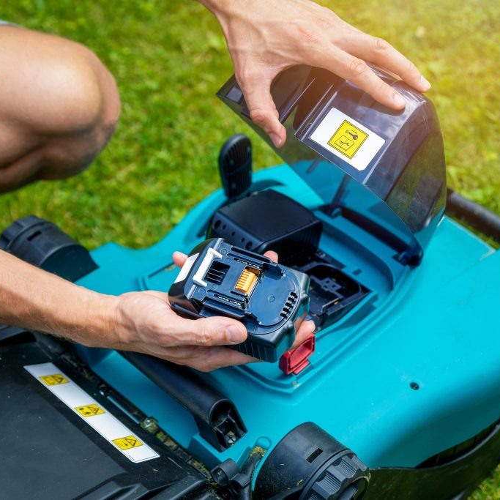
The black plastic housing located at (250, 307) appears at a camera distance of 99.2 cm.
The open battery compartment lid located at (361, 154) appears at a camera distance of 105.2 cm.
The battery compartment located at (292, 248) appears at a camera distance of 114.2 cm.
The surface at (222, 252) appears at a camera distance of 102.8 cm.
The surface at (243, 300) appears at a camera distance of 98.9 cm.
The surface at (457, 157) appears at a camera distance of 163.4 cm.
